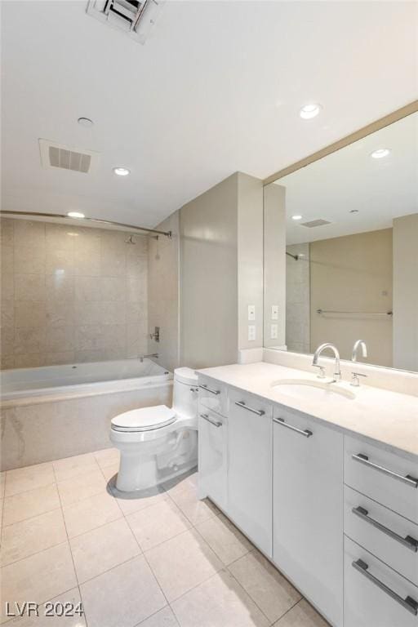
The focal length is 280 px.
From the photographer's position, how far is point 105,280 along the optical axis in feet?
12.6

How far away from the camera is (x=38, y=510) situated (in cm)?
179

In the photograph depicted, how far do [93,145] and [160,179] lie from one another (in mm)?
583

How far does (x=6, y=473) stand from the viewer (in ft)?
7.16

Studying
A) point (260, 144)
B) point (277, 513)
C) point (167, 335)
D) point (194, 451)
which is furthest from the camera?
point (167, 335)

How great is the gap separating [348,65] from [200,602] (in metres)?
2.37

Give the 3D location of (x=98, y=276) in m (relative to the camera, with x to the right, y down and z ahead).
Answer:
(-1.48, -0.50, 3.77)

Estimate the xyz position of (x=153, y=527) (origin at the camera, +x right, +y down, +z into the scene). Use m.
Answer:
(-0.32, 1.24, 1.64)

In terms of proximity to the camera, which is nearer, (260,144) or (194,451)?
(260,144)

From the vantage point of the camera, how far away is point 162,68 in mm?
1214

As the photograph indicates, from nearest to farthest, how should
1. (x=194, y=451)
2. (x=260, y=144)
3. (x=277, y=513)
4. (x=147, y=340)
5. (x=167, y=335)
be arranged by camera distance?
(x=277, y=513), (x=260, y=144), (x=194, y=451), (x=167, y=335), (x=147, y=340)

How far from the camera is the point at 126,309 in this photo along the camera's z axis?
3980mm

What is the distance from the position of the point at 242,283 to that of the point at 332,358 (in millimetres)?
807

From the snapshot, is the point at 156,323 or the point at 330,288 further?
the point at 156,323

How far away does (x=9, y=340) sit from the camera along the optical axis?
3.31 meters

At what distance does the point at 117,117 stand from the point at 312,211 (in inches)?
55.9

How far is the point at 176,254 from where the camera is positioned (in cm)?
303

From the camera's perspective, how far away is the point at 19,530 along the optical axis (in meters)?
1.63

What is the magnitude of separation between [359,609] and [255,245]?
1.97 m

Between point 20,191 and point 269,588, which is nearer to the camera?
point 269,588

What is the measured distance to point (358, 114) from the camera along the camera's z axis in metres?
1.46

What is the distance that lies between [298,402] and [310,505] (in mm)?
387

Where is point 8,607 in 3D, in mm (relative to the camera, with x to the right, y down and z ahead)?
(-852, 1251, 1200)
